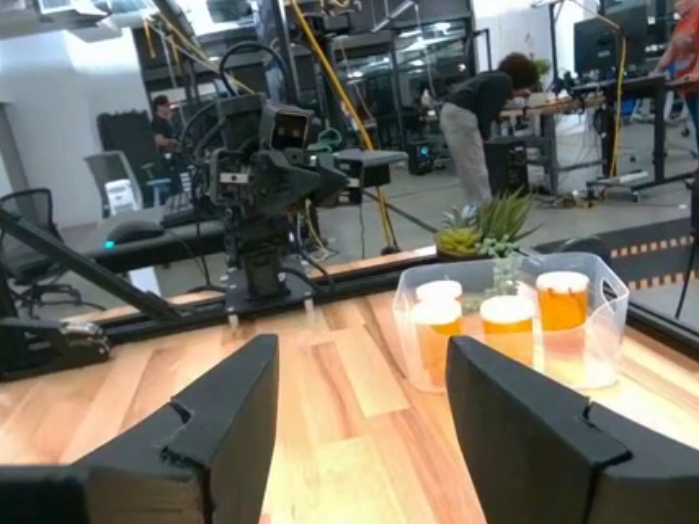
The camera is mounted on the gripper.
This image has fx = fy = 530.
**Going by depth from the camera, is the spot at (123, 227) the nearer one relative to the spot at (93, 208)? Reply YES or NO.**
YES

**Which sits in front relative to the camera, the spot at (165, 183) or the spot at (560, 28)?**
The spot at (165, 183)

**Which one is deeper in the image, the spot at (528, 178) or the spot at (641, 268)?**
The spot at (528, 178)

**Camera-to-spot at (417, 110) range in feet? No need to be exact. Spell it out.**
Sixteen feet

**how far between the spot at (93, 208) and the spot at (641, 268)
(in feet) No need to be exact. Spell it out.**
Fourteen feet

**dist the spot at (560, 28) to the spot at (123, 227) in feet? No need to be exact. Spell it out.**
Sixteen feet

